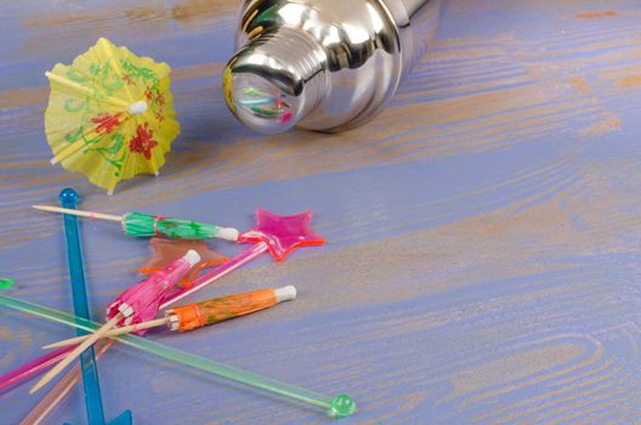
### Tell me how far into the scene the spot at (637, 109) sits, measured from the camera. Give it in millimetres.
approximately 692 millimetres

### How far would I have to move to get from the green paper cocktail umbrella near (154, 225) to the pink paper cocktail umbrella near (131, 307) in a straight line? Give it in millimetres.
approximately 57 millimetres

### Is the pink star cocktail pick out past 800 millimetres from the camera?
no

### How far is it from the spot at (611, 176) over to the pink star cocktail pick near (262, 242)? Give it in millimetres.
approximately 174 millimetres

